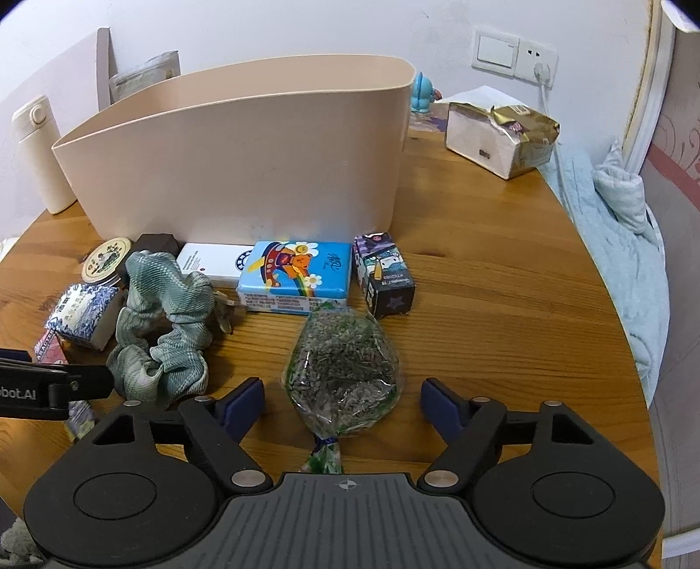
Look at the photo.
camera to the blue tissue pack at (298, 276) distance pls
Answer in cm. About 18.9 cm.
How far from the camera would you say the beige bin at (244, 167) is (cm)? About 17.0 cm.
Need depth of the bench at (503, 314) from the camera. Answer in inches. About 7.8 in.
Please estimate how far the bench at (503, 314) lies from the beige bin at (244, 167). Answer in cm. About 18.6 cm.
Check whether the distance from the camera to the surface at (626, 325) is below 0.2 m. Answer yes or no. No.
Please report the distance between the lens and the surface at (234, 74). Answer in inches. About 11.1 in.
